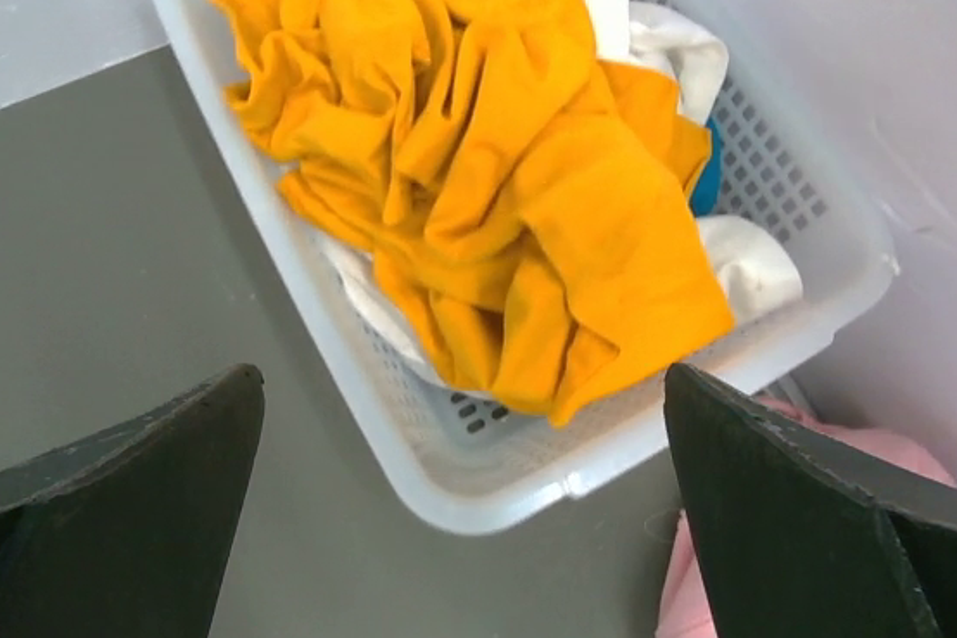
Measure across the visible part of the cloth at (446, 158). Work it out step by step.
True size: about 14.6 cm
Endpoints: (348, 245), (592, 31)
Apparent size = sqrt((592 - 348)^2 + (245 - 31)^2) = 325 px
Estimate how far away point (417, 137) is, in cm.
25.8
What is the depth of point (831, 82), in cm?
31.6
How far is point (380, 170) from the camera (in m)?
0.275
